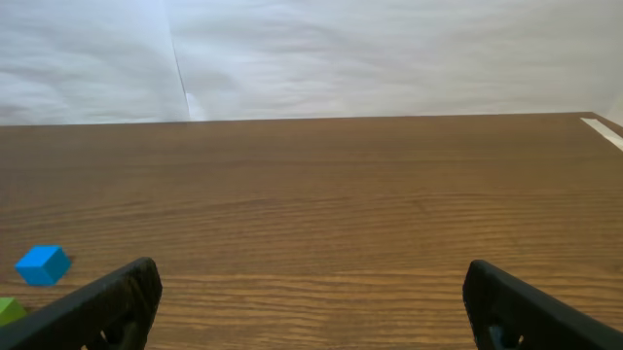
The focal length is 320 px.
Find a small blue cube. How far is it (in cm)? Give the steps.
Location: (42, 266)
Edges: (29, 251), (58, 279)
Size in the image = √((58 − 29)² + (279 − 251)²) = 40 px
True size ≈ 4.0 cm
Depth = focal length × true size / size in the image = 320 × 4.0 / 40 = 32.0 cm
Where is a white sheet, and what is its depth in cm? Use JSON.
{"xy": [284, 58], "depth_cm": 56.8}
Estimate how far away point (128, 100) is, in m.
0.608
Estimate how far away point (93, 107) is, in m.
0.615
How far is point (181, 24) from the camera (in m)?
0.534
